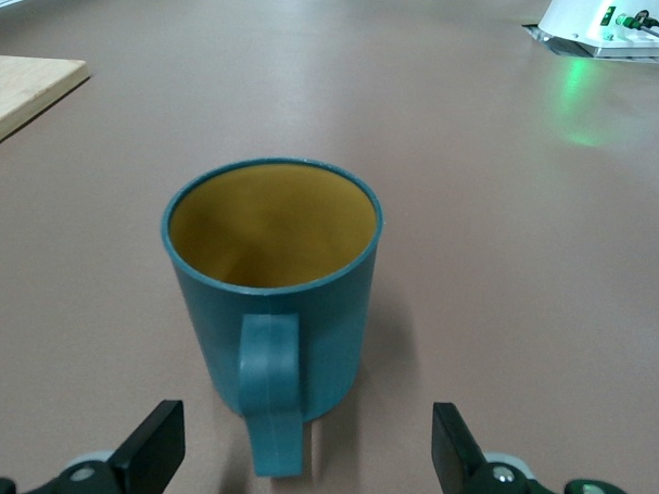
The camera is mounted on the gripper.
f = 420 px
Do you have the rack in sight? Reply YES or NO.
NO

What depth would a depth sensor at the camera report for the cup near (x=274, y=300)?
Around 12.7 centimetres.

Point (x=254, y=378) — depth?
Around 12.0 centimetres.

